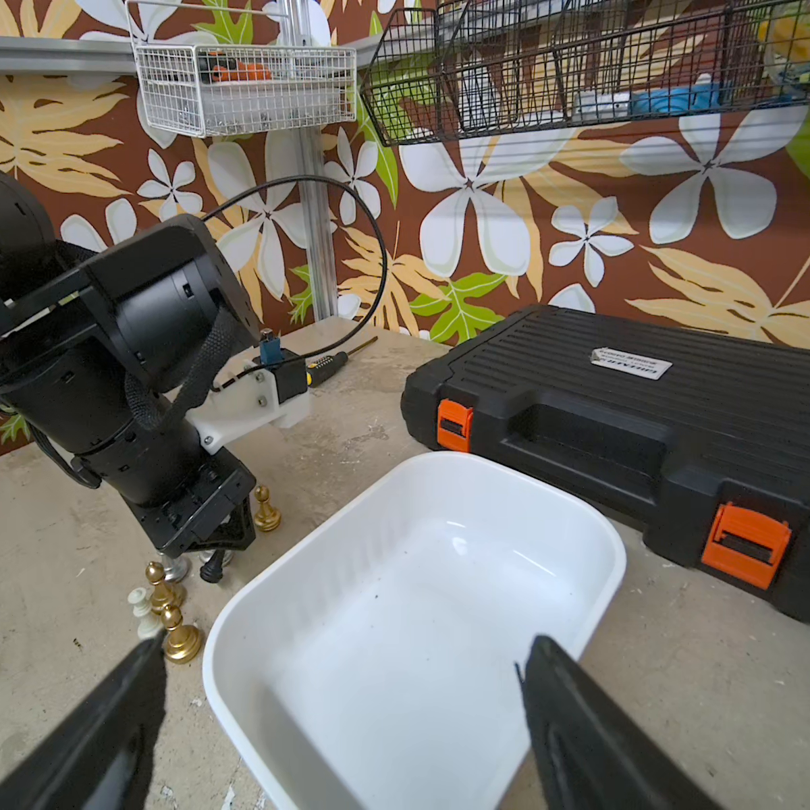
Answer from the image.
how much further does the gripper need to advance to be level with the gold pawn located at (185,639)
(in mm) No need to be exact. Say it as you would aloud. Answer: one hundred fifty-two millimetres
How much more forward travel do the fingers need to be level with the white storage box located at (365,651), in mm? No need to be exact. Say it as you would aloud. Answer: one hundred forty-one millimetres
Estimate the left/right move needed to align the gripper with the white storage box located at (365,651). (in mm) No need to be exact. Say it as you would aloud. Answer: right by fourteen millimetres
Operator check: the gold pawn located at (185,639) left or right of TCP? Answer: left
